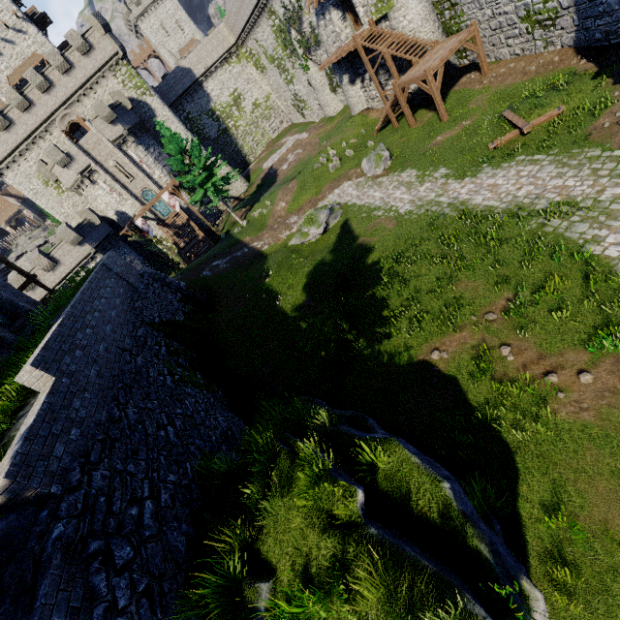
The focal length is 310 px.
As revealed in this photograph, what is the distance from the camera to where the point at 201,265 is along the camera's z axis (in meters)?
26.9

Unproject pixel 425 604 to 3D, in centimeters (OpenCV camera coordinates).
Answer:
(149, 378, 398)

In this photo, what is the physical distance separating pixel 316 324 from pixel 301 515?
9.34m

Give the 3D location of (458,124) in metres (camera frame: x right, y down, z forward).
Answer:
(9.01, -11.24, 18.78)

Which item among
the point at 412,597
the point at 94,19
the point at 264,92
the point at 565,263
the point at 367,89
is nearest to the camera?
the point at 412,597

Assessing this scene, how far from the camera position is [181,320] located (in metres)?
16.8

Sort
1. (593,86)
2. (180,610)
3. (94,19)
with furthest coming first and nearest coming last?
(94,19)
(593,86)
(180,610)

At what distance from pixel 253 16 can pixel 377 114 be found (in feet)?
79.0

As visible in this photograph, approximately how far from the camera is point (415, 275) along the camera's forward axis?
1305 centimetres

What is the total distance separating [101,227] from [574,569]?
4433 cm

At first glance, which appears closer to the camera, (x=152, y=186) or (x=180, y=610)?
(x=180, y=610)

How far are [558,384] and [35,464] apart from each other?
1129cm

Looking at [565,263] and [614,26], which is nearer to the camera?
[565,263]

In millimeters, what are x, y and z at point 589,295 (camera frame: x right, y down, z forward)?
(7593, -382, 8422)

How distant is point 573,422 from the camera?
697cm

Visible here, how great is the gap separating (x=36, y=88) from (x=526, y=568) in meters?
52.1

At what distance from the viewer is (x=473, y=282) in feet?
36.2

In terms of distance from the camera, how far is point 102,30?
3378cm

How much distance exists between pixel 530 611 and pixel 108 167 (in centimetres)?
4638

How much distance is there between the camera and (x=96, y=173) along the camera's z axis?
118 ft

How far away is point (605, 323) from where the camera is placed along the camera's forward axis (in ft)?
25.6

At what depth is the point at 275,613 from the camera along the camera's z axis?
4516mm

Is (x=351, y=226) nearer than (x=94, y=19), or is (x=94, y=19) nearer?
(x=351, y=226)
